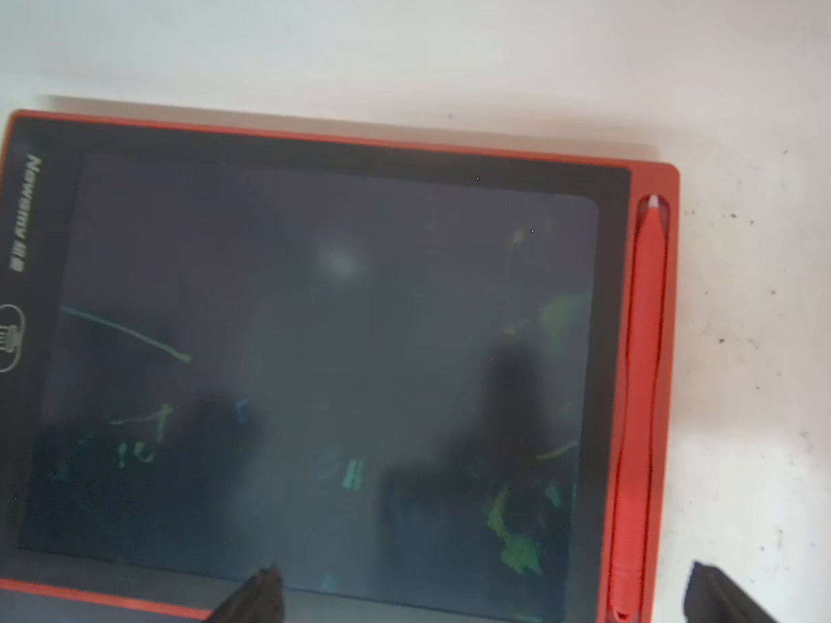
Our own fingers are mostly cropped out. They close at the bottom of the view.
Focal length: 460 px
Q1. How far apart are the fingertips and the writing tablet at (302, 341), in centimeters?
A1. Roughly 9.1 centimeters

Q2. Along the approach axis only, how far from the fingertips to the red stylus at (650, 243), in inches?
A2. Roughly 2.8 inches

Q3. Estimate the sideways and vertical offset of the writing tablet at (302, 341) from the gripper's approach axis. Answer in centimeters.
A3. Left: 5.8 centimeters, up: 2.1 centimeters

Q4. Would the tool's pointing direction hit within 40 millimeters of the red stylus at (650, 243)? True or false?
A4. False

